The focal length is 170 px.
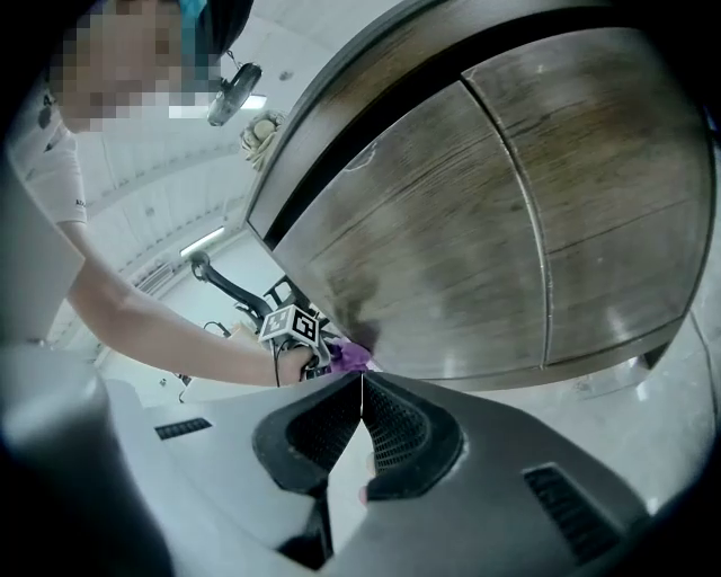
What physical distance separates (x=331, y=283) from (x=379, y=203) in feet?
0.526

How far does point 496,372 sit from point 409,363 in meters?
0.186

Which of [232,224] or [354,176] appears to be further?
[232,224]

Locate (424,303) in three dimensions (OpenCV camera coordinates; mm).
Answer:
(91, 21, 240)

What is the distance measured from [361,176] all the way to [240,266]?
521.0 centimetres

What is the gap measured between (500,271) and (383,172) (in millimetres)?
168

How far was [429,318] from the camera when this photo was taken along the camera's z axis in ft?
0.830

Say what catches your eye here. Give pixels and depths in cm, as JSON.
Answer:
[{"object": "cloth", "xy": [352, 358], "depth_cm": 38.7}]

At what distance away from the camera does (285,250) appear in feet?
0.947

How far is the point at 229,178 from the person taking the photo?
2444 millimetres

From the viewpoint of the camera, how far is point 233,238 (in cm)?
400.3

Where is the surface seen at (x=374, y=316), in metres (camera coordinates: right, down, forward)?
(0.023, 0.048, 0.303)

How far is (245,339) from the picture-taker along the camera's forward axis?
1.304 m

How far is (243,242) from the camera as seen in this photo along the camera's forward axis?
4.329 m

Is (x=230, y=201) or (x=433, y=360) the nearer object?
(x=433, y=360)

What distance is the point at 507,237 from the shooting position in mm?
139

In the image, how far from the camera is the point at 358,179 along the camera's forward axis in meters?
0.167
